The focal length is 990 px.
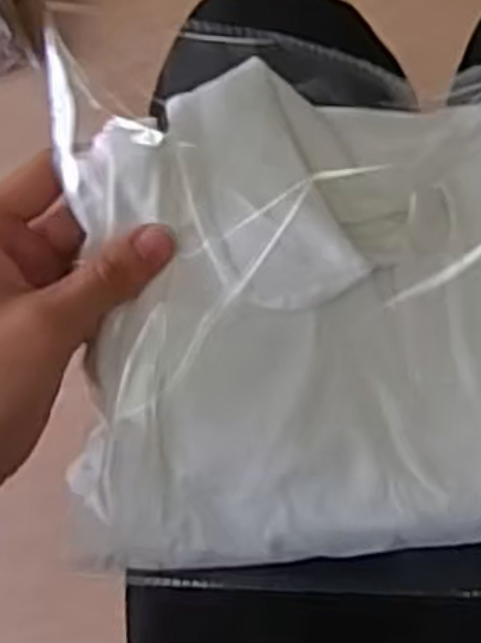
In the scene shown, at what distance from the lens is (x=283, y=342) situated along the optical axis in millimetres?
383

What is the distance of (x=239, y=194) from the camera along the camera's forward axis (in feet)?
1.24

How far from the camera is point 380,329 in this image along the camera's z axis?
396 millimetres

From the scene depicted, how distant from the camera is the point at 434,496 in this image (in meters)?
0.39

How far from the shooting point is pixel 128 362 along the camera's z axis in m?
0.39

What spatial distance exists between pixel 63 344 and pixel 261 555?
11.8 centimetres

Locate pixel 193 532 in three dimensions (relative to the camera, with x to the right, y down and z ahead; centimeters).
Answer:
(-1.9, 8.6, 40.0)

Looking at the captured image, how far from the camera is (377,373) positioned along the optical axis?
39.6 cm

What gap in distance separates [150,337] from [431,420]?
4.65 inches

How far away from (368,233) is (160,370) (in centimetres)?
10.1

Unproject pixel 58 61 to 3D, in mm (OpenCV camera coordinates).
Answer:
(-66, -96, 373)

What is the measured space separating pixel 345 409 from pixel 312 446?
2.1 centimetres

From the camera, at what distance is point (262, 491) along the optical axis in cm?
39.0

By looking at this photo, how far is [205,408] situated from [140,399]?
0.03m

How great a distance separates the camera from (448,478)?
1.290ft

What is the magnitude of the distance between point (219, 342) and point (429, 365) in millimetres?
88

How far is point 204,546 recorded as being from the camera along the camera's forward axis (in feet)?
1.32

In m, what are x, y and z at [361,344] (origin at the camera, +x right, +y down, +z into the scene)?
(0.049, 0.009, 0.394)
